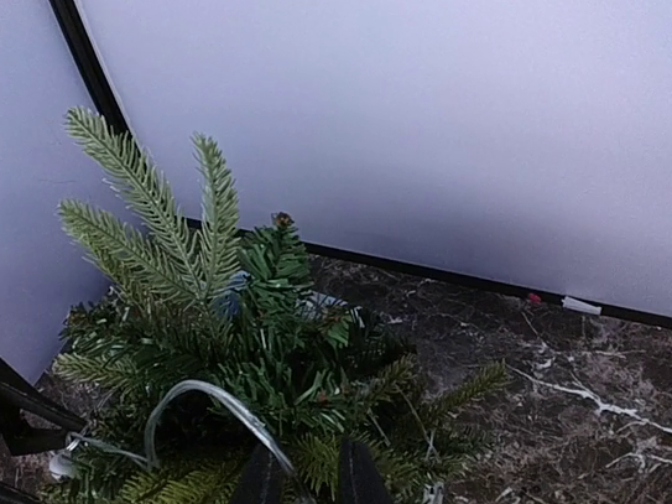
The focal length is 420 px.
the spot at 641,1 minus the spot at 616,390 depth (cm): -16.6
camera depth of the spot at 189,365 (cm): 16.7
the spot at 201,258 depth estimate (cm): 18.4
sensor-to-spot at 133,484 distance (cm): 12.0
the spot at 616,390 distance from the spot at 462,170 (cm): 35.9
